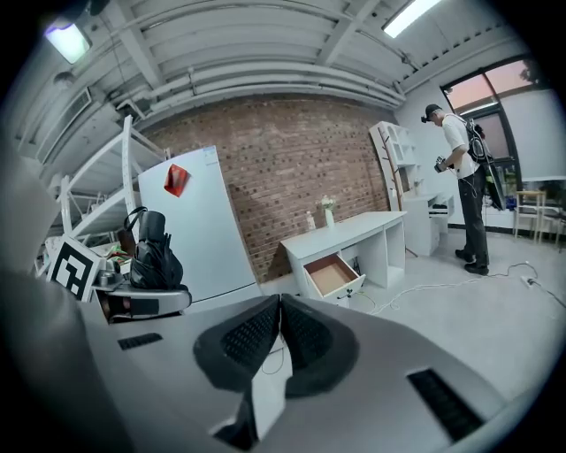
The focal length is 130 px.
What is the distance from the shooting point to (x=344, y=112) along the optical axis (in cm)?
150.2

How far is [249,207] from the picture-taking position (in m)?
1.29

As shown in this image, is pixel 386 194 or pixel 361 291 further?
pixel 386 194

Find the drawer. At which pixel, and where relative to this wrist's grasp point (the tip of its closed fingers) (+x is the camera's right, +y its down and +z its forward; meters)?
(332, 274), offset (0.392, 0.295, 0.821)

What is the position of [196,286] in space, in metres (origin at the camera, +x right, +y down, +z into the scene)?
(-0.475, 0.331, 0.652)

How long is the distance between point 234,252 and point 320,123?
179.9cm

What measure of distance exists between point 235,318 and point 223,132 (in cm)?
163.7

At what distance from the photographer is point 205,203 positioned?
651 millimetres

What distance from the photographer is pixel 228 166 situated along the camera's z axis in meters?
1.22

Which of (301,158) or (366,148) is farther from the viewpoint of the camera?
(366,148)

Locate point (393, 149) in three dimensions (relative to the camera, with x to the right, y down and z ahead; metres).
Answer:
(1.507, -1.046, 1.339)

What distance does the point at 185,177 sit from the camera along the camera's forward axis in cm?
61.1

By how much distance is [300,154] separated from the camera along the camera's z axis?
1382 mm

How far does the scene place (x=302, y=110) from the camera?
1.35m

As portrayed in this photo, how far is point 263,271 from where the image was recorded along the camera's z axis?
136.1 cm

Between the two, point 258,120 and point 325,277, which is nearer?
point 325,277

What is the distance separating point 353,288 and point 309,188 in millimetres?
1078

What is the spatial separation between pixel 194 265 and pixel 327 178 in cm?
153.7
